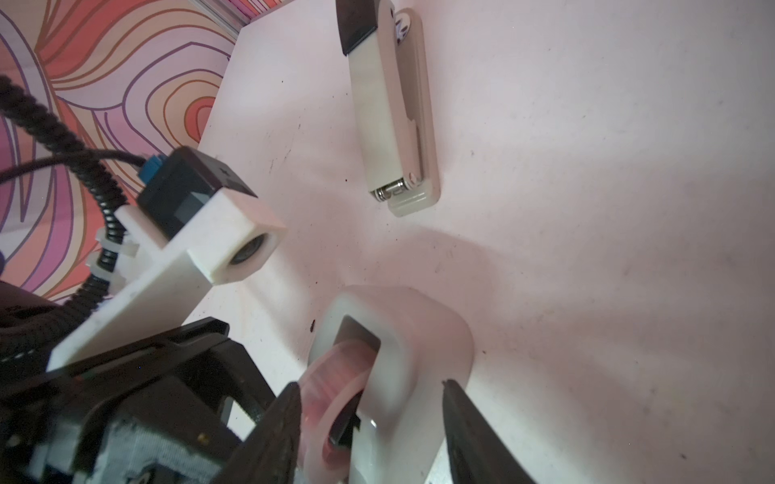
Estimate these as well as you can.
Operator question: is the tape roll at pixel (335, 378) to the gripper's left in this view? yes
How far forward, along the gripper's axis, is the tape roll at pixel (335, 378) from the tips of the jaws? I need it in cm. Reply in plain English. Approx. 1.2 centimetres.
